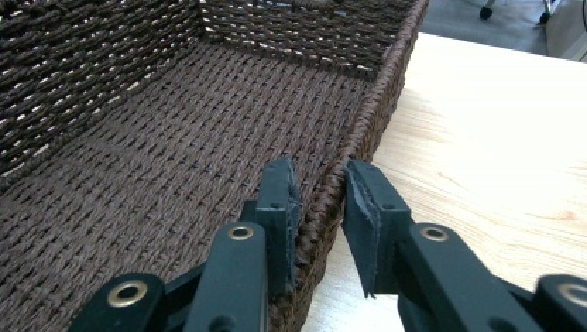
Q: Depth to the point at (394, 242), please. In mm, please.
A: 76
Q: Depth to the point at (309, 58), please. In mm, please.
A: 330
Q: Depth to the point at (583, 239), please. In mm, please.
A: 220
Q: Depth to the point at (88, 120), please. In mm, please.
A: 281
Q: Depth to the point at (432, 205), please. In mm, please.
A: 240
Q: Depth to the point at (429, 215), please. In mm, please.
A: 234
